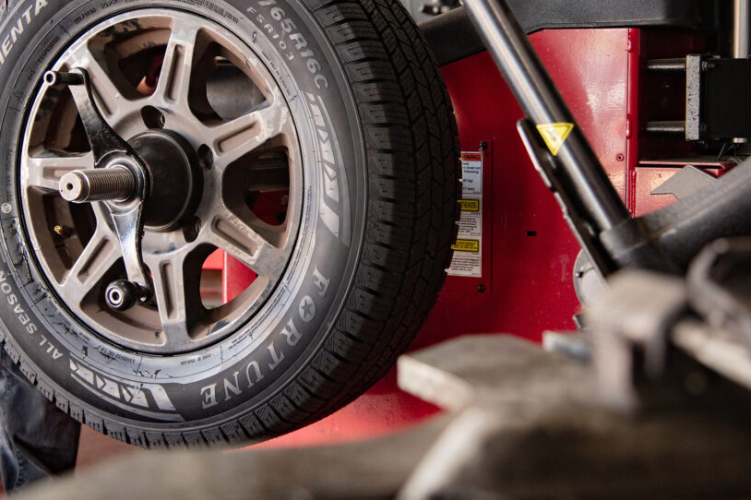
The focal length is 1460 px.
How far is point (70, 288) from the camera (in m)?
2.014
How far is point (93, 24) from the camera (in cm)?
202.4
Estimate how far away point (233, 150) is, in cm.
195.1
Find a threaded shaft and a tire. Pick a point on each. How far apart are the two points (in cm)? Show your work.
Threaded shaft: pixel (98, 184), depth ~ 190.0 cm
Tire: pixel (232, 161), depth ~ 195.8 cm
Offset across the image ~ 17.7 cm
Depth offset = 195.8 - 190.0 = 5.8 cm
Total distance = sqrt(offset across the image**2 + depth offset**2) = sqrt(17.7**2 + 5.8**2) = 18.6 cm
